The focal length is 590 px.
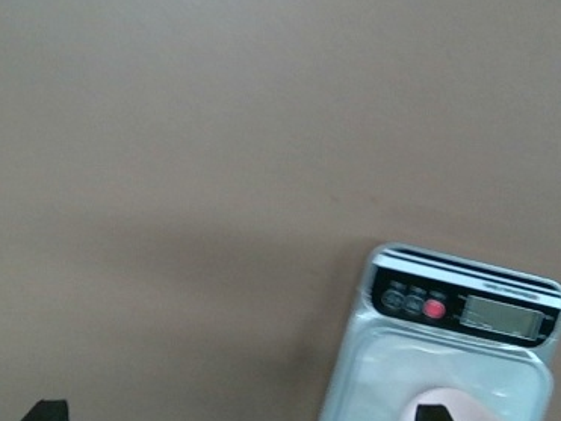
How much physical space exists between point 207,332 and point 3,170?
172mm

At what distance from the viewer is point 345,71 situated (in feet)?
1.247

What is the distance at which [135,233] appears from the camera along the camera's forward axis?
39.0 centimetres

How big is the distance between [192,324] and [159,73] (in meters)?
0.170

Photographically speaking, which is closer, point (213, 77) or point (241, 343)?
point (213, 77)

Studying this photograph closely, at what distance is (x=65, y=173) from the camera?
378mm

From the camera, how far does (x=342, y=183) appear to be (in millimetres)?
396

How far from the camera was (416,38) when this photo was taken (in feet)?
1.245

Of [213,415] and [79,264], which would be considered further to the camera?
[213,415]

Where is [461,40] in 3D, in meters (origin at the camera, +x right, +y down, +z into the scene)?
(0.120, -0.112, 0.382)

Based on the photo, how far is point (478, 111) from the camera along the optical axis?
0.393m

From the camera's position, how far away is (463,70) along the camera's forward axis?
38.6 centimetres

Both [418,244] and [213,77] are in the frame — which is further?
[418,244]

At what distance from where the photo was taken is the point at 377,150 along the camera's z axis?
39.3cm

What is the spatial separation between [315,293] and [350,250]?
38mm

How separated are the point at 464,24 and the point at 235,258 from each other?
217 millimetres

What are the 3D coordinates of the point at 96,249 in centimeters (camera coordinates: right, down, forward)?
(-12.3, 2.5, 39.0)

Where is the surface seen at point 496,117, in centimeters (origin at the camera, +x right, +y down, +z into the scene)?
(14.7, -6.3, 39.5)

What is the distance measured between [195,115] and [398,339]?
196mm

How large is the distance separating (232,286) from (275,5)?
0.188 metres

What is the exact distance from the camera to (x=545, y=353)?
1.341ft
